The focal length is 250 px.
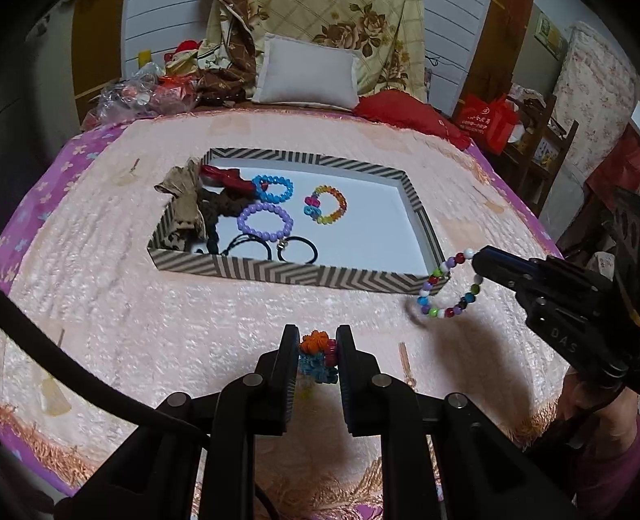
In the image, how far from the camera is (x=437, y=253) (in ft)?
0.925

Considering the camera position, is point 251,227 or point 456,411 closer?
point 456,411

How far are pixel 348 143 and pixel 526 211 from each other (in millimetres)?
556

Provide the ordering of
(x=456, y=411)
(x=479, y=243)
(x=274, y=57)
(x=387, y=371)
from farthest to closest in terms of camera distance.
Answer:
1. (x=274, y=57)
2. (x=479, y=243)
3. (x=387, y=371)
4. (x=456, y=411)

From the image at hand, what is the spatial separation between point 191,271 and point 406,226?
0.292 metres

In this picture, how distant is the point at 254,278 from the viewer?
0.812ft

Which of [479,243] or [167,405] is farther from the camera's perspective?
[479,243]

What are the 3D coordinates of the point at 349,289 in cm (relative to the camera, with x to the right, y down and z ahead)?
(3.2, 3.1, 26.3)

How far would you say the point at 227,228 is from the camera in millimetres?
293

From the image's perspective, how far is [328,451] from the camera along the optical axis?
6.22 inches

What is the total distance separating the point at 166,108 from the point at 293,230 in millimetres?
757

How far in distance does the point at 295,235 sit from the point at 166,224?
0.516 feet

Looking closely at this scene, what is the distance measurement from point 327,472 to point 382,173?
415 millimetres

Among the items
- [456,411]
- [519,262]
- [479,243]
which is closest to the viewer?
[456,411]

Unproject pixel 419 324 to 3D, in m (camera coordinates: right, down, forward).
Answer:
(0.109, 0.069, 0.250)

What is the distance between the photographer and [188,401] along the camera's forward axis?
6.3cm

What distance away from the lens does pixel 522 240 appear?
41.5cm

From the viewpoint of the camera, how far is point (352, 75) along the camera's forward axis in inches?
32.93

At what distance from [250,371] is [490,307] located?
0.310m

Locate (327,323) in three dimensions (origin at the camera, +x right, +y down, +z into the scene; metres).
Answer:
(0.007, 0.061, 0.237)

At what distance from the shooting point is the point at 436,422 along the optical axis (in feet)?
0.202

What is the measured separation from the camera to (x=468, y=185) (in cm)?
52.0
